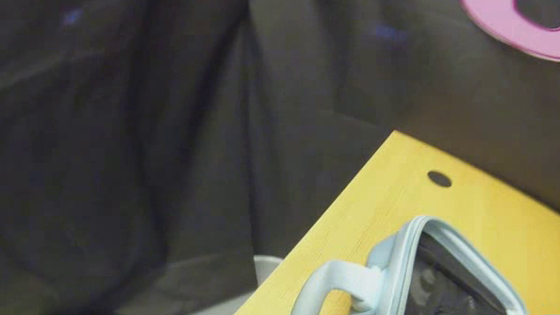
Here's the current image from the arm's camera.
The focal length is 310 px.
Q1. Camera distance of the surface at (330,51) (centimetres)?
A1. It's roughly 64.5 centimetres from the lens.

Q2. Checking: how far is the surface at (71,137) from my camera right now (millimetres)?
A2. The depth is 419 millimetres.

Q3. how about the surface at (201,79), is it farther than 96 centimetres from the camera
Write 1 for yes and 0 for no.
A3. 0

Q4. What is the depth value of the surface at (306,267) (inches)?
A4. 12.9 inches from the camera.

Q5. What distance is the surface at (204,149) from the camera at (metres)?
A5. Somewhere near 0.705 metres.

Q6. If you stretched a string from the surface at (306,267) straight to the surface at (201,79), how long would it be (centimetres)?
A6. Estimated: 48.0 centimetres.

